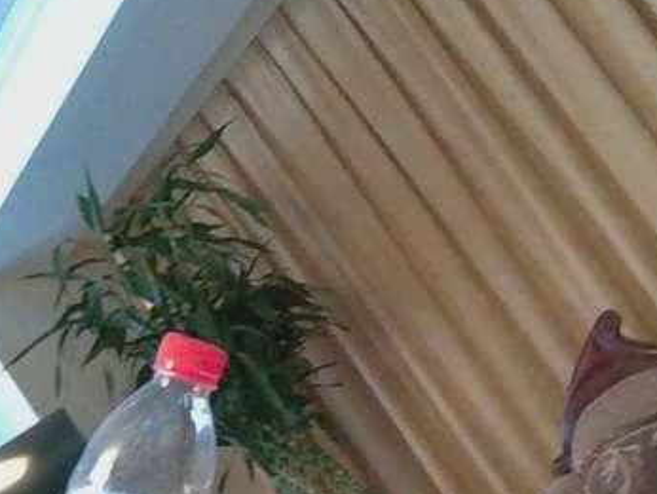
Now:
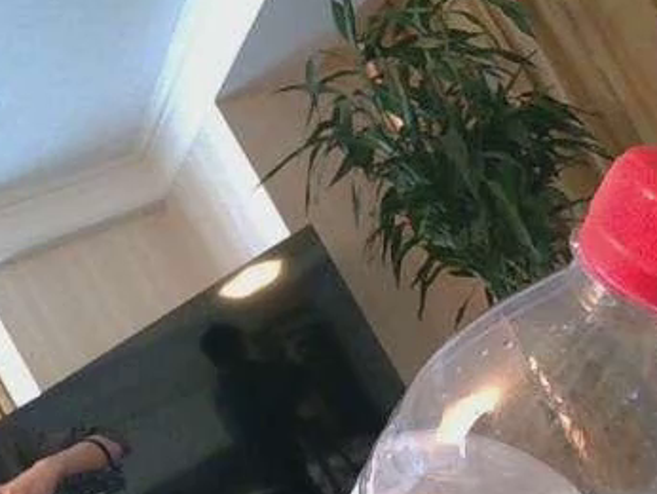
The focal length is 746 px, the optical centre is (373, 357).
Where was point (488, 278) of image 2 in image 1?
[247, 445]
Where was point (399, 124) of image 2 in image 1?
[149, 306]
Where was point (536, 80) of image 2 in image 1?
[274, 263]
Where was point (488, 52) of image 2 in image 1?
[229, 241]
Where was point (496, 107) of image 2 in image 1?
[240, 288]
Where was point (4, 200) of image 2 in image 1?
out of view
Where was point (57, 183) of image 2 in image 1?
out of view
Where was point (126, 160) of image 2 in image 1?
out of view
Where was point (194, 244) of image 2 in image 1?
out of view
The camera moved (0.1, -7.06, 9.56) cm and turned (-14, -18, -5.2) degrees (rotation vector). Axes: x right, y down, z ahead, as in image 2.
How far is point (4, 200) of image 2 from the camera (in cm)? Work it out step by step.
Same point in image 1: out of view, so can't triangulate
Estimated depth ≈ 311.6 cm
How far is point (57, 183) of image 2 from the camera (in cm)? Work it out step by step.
Same point in image 1: out of view, so can't triangulate
Estimated depth ≈ 324.3 cm
